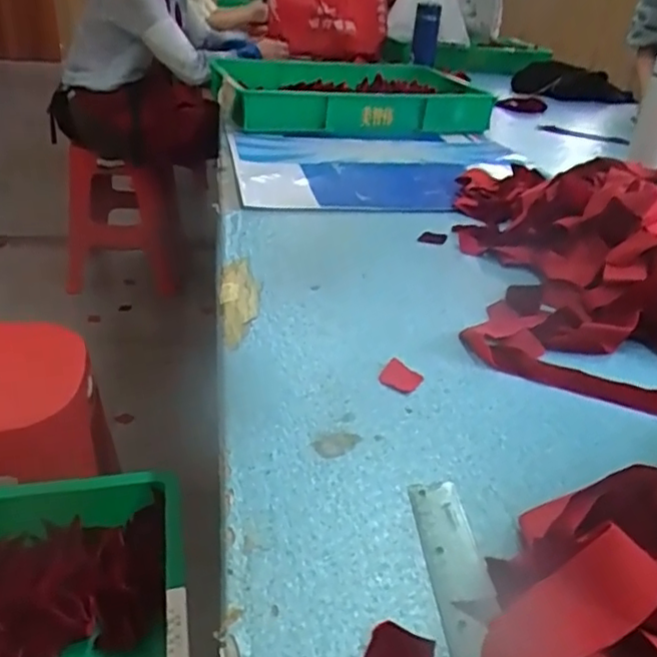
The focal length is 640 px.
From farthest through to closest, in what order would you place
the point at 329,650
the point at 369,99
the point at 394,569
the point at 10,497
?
1. the point at 369,99
2. the point at 10,497
3. the point at 394,569
4. the point at 329,650

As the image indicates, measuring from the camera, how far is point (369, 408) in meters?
0.50

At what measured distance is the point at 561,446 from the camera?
0.48 metres

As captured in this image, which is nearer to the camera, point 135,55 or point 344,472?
point 344,472

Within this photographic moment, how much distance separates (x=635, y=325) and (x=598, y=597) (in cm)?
36.8

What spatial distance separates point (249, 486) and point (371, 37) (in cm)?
206.9

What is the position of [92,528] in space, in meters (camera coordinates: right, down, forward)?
(-0.238, 0.202, 0.642)

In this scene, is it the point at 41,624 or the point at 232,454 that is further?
the point at 41,624

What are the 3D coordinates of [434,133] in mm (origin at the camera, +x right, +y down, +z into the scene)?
(212, -390, 1274)

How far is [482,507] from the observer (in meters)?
0.42

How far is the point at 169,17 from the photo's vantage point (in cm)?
184.8

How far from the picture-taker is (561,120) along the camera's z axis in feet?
5.95

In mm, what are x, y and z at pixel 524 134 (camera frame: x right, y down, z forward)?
(452, -447, 1467)

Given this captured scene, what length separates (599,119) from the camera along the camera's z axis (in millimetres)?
1827

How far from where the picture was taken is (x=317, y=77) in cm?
137.7

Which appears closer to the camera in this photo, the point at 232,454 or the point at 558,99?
the point at 232,454

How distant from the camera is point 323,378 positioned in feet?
1.75

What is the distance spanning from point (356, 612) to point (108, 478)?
36.8cm

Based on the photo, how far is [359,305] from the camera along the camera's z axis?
25.53 inches

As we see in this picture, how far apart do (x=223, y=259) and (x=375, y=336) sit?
8.35 inches

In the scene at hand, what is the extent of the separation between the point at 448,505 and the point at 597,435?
0.15 metres

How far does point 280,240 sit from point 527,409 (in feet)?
1.29

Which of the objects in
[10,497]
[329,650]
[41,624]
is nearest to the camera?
[329,650]
